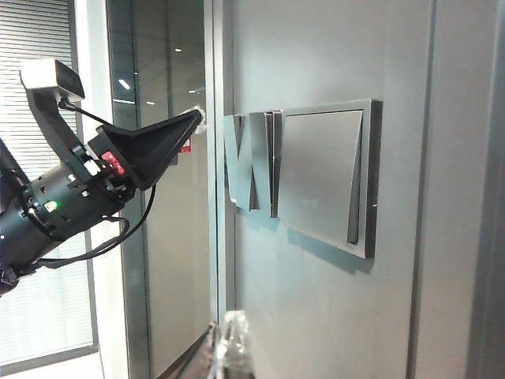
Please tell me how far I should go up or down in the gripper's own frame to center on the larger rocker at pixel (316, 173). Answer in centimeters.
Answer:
Go 3.1 cm down.
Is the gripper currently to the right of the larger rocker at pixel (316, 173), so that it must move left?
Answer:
No.
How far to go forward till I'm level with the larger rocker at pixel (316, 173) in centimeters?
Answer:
Something like 14.1 cm.
